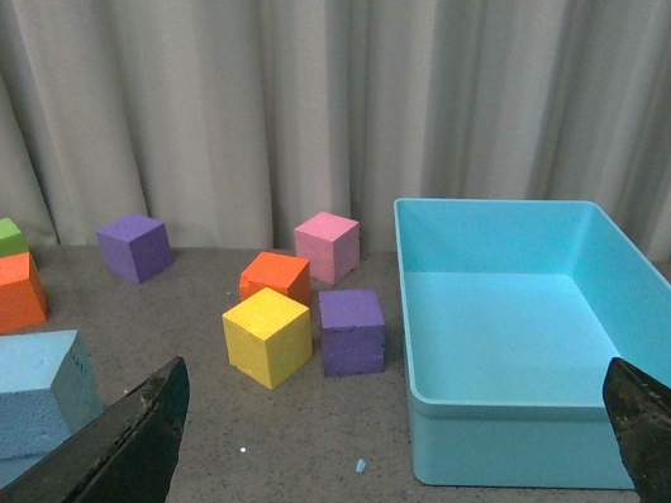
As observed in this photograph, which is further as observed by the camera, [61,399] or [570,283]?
[570,283]

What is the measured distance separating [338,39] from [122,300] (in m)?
0.40

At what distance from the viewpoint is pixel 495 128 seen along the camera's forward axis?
653 mm

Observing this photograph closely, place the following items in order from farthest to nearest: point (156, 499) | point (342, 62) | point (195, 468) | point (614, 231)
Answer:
point (342, 62) > point (614, 231) > point (195, 468) > point (156, 499)

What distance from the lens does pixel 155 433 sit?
8.4cm

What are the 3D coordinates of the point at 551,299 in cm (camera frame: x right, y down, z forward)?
(25.5, 5.7, 58.9)

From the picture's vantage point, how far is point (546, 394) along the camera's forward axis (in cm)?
45.8

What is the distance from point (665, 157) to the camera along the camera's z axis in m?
0.65

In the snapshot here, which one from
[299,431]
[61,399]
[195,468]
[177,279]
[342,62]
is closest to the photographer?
[61,399]

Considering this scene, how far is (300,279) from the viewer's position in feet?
1.78

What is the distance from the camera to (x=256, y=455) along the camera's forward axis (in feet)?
1.34

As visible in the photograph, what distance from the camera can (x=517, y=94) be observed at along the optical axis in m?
0.62

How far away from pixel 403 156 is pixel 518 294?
23.0cm

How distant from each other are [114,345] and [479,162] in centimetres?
50.5

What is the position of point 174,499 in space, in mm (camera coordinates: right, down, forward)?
(-121, 186, 375)

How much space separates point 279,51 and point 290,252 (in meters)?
0.26

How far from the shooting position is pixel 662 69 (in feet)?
1.92

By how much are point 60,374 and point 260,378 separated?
0.18 meters

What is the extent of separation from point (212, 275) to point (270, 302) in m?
0.19

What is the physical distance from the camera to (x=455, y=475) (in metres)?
0.37

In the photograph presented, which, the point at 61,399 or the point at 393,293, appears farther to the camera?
the point at 393,293

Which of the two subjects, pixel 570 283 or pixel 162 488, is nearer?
pixel 162 488

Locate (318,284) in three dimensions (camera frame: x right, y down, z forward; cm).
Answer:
(-2.1, 4.1, 63.4)
